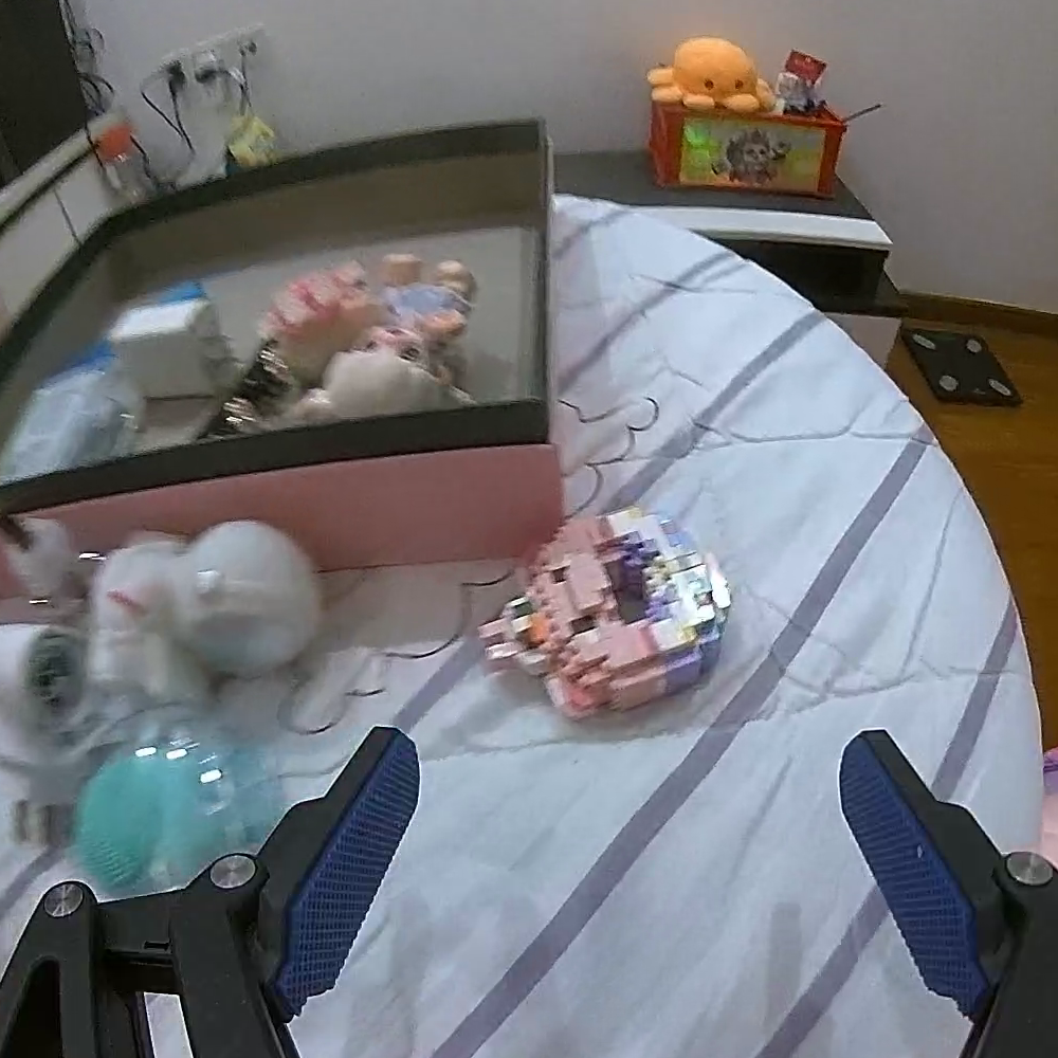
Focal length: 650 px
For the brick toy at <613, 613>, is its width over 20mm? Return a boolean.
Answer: true
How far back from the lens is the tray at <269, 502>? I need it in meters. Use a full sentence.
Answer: The tray at <269, 502> appears at a camera distance of 0.159m.
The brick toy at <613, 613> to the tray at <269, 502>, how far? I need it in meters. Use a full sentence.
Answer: The direct distance between the brick toy at <613, 613> and the tray at <269, 502> works out to 0.098m.
